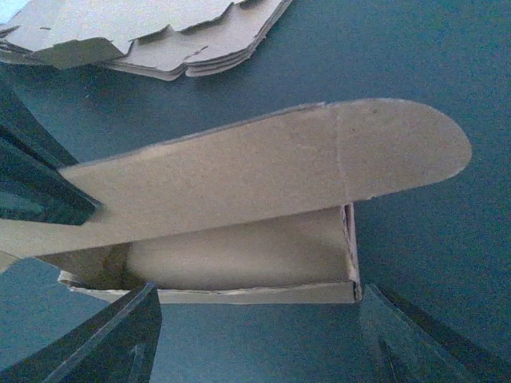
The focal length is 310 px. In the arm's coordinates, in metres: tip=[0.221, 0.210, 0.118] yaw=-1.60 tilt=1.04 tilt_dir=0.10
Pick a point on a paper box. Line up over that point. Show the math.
Paper box: at (233, 213)
Where the gripper would land: (302, 346)
Error right in the image ≈ -0.012 m
Error up in the image ≈ 0.035 m
Image right, in the arm's axes = (cos(yaw), sin(yaw)) = (cos(-1.60), sin(-1.60)) = (-0.029, -1.000)
Image up, in the arm's axes = (-sin(yaw), cos(yaw)) = (1.000, -0.029)
Move = error right · image right + error up · image up = -0.012 · (-0.029, -1.000) + 0.035 · (1.000, -0.029) = (0.035, 0.011) m
Goal = tip + move = (0.221, 0.210) + (0.035, 0.011) = (0.256, 0.221) m
Length of the move = √(0.035² + 0.011²) = 0.037 m
Lined up already (within 0.02 m)? 0.037 ≥ 0.02, so no
